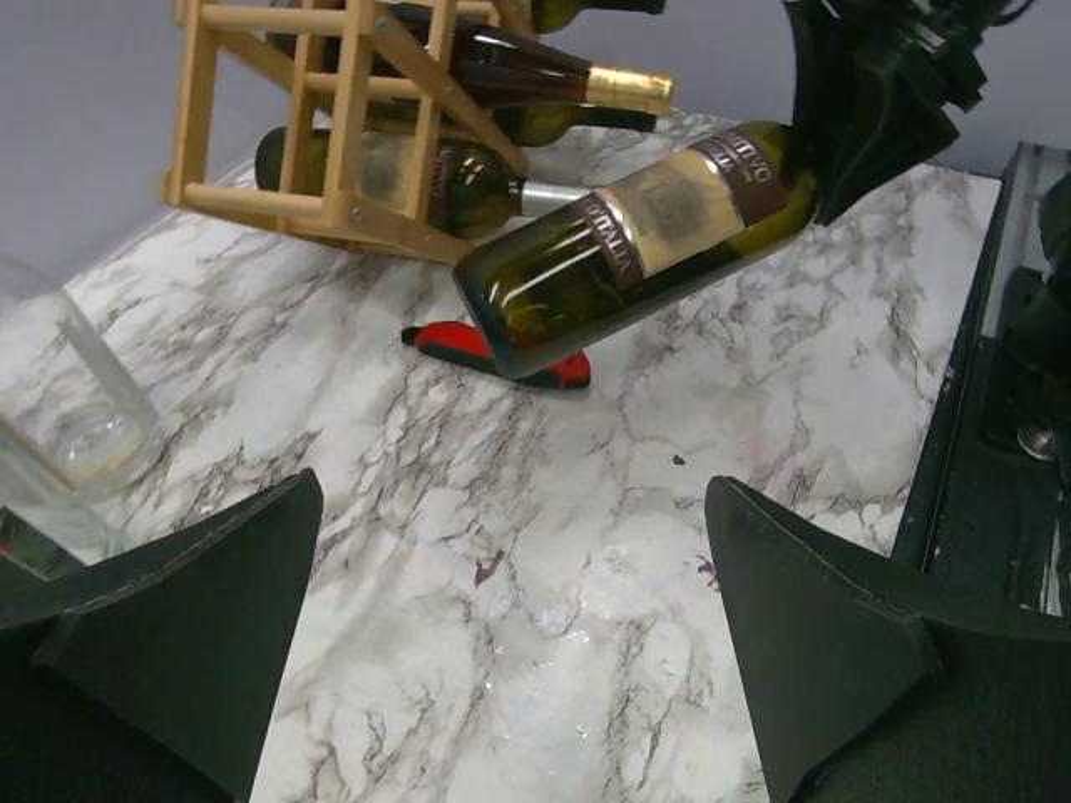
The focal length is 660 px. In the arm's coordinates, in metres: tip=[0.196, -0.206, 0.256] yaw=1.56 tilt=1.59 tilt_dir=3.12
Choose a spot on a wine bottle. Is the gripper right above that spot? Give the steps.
Wine bottle: at (578, 275)
Going straight down, the gripper lands at: (564, 761)
Gap right in the picture ≈ 0.021 m
Gap up in the picture ≈ 0.184 m
Picture right, in the arm's axes = (cos(yaw), sin(yaw)) = (cos(1.56), sin(1.56)) = (0.011, 1.000)
Picture up, in the arm's axes = (-sin(yaw), cos(yaw)) = (-1.000, 0.011)
Move = gap right × picture right + gap up × picture up = 0.021 × (0.011, 1.000) + 0.184 × (-1.000, 0.011) = (-0.184, 0.023) m
New position = tip + move = (0.196, -0.206) + (-0.184, 0.023) = (0.012, -0.183) m
Distance to move = √((-0.184)² + 0.023²) = 0.185 m
Lined up (within 0.02 m)? 0.185 ≥ 0.02, so no
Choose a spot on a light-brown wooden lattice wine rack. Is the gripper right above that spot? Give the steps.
Light-brown wooden lattice wine rack: at (340, 218)
Going straight down, the gripper lands at: (564, 761)
Gap right in the picture ≈ -0.110 m
Gap up in the picture ≈ 0.239 m
Picture right, in the arm's axes = (cos(yaw), sin(yaw)) = (cos(1.56), sin(1.56)) = (0.011, 1.000)
Picture up, in the arm's axes = (-sin(yaw), cos(yaw)) = (-1.000, 0.011)
Move = gap right × picture right + gap up × picture up = -0.110 × (0.011, 1.000) + 0.239 × (-1.000, 0.011) = (-0.240, -0.107) m
New position = tip + move = (0.196, -0.206) + (-0.240, -0.107) = (-0.044, -0.313) m
Distance to move = √((-0.240)² + (-0.107)²) = 0.263 m
Lined up (within 0.02 m)? 0.263 ≥ 0.02, so no
